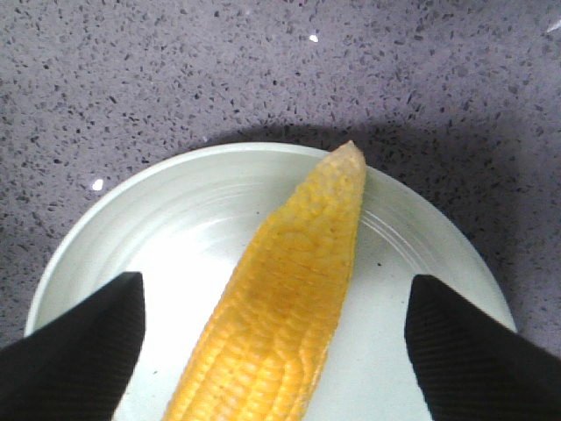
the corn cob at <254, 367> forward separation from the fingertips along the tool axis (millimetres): 12
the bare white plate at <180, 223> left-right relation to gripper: left
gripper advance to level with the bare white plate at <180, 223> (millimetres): 66
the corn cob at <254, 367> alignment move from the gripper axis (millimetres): left: 8, down: 32
